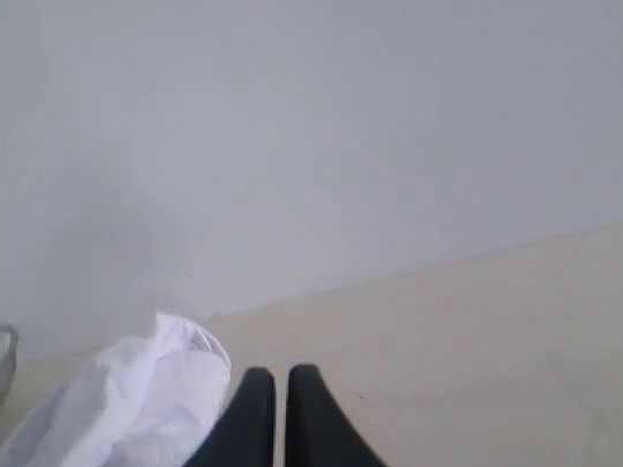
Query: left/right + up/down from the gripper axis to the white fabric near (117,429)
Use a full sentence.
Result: The sideways and vertical offset from the gripper's axis to the white fabric near (117,429) is 12.2 centimetres left and 20.3 centimetres down.
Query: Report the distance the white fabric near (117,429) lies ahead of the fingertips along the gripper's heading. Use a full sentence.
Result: Moving straight along its axis, the tool tip reaches the level of the white fabric near (117,429) after 26.0 centimetres.
